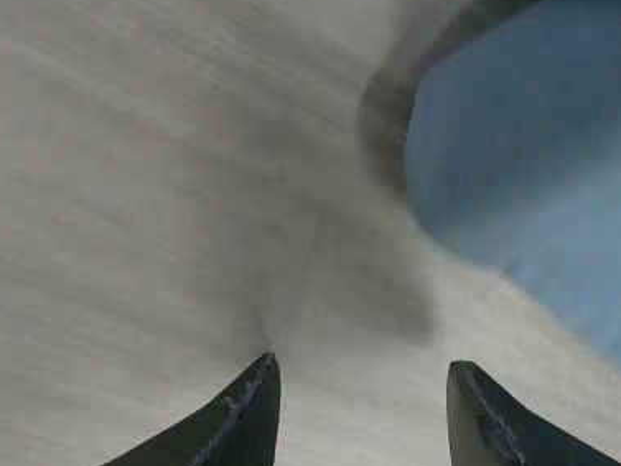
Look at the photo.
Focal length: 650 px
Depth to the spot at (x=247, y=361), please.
roughly 150 millimeters
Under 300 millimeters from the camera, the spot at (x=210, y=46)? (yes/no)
yes
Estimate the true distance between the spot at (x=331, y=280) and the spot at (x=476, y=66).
roughly 55 millimeters
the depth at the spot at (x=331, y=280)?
roughly 146 millimeters
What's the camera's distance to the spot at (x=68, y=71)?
roughly 124 millimeters
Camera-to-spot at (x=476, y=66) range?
roughly 125 millimeters
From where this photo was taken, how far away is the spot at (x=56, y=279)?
roughly 137 millimeters
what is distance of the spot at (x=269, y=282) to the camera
roughly 144 millimeters
